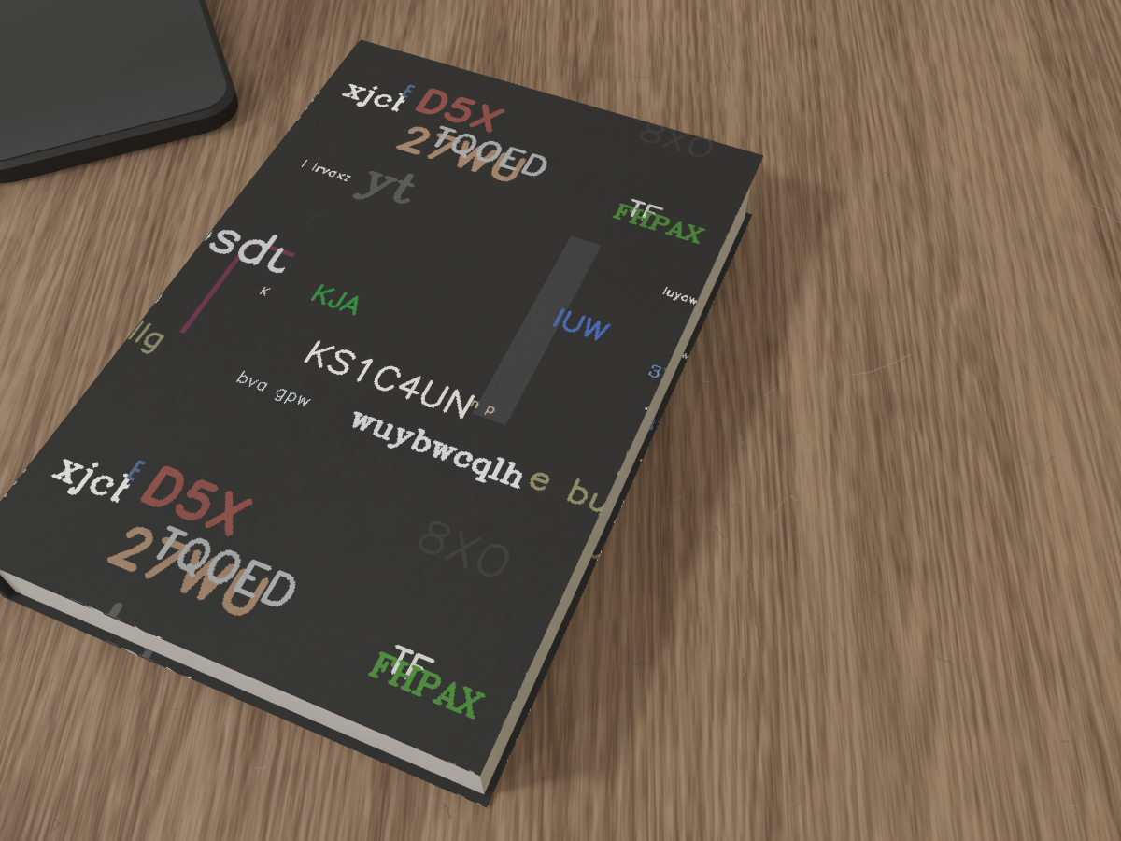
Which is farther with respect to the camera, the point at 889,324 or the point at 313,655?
the point at 889,324

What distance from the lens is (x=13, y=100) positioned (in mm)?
342

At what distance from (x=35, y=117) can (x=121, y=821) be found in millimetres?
206

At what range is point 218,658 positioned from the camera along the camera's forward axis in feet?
0.761

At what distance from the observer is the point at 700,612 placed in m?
0.262

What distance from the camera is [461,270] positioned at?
0.939 ft

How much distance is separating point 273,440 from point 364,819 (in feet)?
0.273

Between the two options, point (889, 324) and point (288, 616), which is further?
point (889, 324)

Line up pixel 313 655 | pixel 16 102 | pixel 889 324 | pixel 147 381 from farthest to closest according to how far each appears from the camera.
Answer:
pixel 16 102 > pixel 889 324 > pixel 147 381 > pixel 313 655

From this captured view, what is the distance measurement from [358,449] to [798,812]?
0.120 metres

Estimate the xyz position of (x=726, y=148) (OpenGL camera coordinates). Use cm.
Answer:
(4.4, 7.2, -30.9)

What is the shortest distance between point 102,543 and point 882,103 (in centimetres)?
25.1

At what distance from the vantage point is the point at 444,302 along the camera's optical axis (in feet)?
0.921

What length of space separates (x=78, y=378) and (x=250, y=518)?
81 millimetres

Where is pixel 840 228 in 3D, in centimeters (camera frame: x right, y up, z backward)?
(7.8, 5.3, -32.4)

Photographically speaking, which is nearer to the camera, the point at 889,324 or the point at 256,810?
the point at 256,810

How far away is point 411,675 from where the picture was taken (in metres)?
0.230

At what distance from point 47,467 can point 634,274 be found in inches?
5.56

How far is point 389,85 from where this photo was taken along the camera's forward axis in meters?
0.322

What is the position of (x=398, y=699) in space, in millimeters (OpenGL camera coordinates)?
(-31, -54, -227)

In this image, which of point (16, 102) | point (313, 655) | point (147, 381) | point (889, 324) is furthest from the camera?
point (16, 102)

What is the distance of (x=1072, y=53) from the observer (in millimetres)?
363

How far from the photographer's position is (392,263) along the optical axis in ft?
0.943
